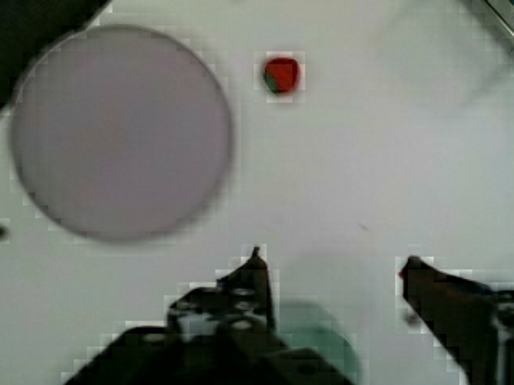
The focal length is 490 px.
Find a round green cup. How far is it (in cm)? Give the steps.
Location: (320, 340)
Edge pixels: (280, 309), (358, 358)
Size in the image = √((358 − 280)² + (358 − 309)²) = 92 px
Actual size ≈ 10.1 cm
Depth = focal length × actual size / size in the image = 490 × 10.1 / 92 = 53.8 cm
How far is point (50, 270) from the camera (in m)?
0.54
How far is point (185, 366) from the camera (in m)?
0.10
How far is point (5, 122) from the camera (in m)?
0.54
